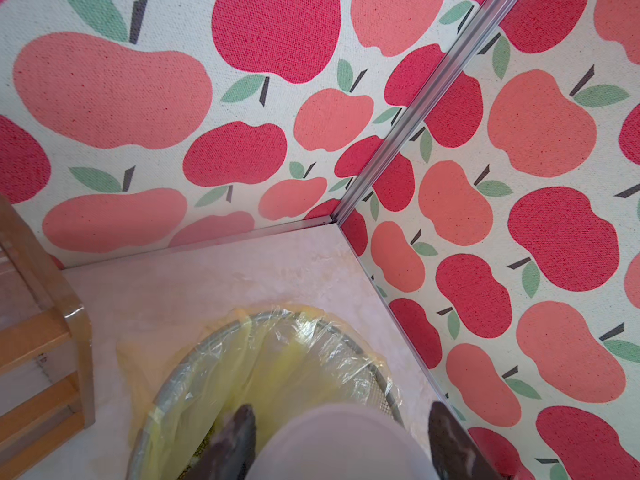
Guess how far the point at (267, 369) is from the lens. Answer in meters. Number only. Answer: 0.314
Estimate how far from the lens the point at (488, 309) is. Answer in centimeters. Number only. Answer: 64.1
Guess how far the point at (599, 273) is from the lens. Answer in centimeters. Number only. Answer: 48.9
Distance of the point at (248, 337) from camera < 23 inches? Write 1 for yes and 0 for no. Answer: 1
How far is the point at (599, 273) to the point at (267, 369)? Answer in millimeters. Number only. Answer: 564
